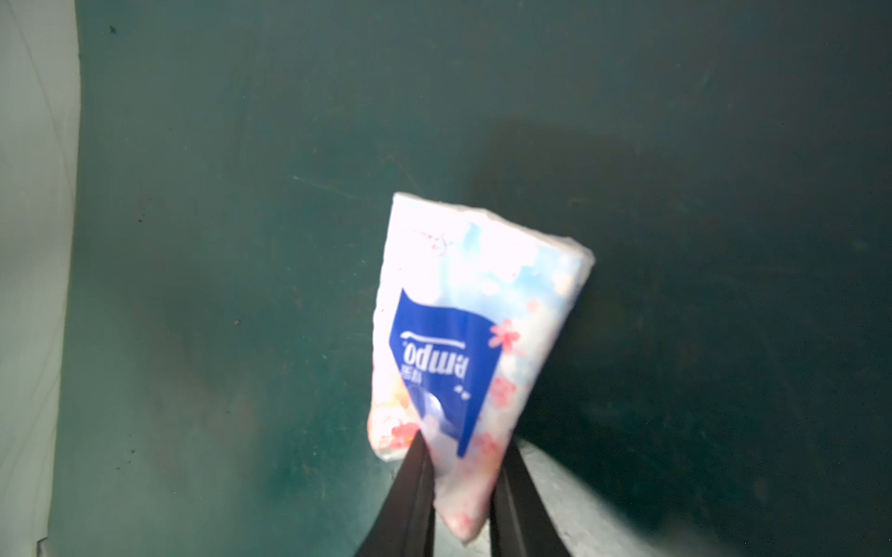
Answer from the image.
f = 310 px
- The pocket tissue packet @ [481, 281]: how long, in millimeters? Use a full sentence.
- Measured along its longest side, the pocket tissue packet @ [481, 281] is about 74 mm.
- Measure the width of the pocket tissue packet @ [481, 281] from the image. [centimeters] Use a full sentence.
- The estimated width of the pocket tissue packet @ [481, 281] is 4.6 cm.
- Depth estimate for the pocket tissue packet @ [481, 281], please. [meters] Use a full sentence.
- Relative to the camera, the pocket tissue packet @ [481, 281] sits at a depth of 0.076 m.
